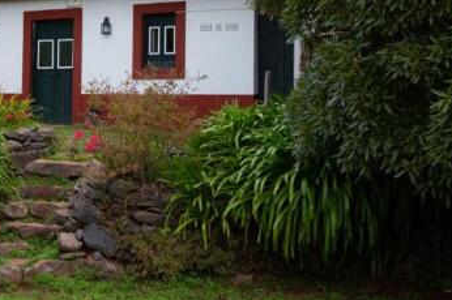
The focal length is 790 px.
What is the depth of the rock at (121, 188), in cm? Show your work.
Edge pixels: (108, 184), (137, 191)
Real span ≈ 27.1 cm
Span in the image = sqrt((137 - 108)^2 + (191 - 184)^2) = 30 px
Distance from the camera = focal length * real span / span in the image = 790 * 27.1 / 30 = 713.6 cm
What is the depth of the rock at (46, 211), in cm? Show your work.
Edge pixels: (28, 210), (66, 210)
Real span ≈ 36.7 cm
Span in the image = 66 - 28 = 38 px
Distance from the camera = focal length * real span / span in the image = 790 * 36.7 / 38 = 763.0 cm
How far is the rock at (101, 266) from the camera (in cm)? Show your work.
Edge pixels: (84, 263), (124, 270)
Real span ≈ 34.4 cm
Span in the image = sqrt((124 - 84)^2 + (270 - 263)^2) = 41 px
Distance from the camera = focal length * real span / span in the image = 790 * 34.4 / 41 = 662.8 cm
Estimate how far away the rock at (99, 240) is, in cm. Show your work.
Edge pixels: (82, 231), (116, 247)
Real span ≈ 34.1 cm
Span in the image = sqrt((116 - 82)^2 + (247 - 231)^2) = 38 px
Distance from the camera = focal length * real span / span in the image = 790 * 34.1 / 38 = 708.9 cm
